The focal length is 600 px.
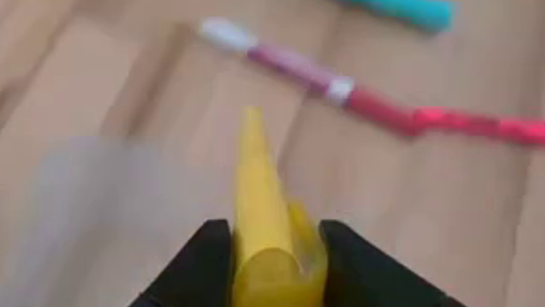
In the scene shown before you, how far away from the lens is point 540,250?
35.1 centimetres

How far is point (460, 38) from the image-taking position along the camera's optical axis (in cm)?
38.8

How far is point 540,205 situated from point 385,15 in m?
0.144

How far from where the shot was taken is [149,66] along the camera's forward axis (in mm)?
325

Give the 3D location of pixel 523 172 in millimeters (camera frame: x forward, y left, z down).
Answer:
(366, -146, 11)

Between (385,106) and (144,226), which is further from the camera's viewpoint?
(385,106)

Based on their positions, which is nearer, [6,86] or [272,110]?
[6,86]

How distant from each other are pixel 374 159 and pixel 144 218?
13.2cm

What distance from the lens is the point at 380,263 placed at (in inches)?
3.46

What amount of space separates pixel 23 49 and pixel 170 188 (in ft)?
0.355

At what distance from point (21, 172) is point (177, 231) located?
83 mm

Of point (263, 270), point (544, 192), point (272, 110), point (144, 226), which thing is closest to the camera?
point (263, 270)

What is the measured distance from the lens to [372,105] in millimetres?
348

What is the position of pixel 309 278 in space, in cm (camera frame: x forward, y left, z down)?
(8.8, -0.5, 1.8)

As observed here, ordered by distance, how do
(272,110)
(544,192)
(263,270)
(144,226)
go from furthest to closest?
(544,192), (272,110), (144,226), (263,270)

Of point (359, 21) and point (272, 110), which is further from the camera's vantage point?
point (359, 21)

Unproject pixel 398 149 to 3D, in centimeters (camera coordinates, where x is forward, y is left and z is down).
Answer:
(34.9, -7.0, -0.2)

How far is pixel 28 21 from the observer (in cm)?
31.4

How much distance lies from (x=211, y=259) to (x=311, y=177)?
24.3 cm

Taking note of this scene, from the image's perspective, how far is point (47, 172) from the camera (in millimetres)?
291

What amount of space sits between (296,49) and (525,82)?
0.488 feet

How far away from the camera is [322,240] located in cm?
9.8

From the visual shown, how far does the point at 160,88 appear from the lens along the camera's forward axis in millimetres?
322
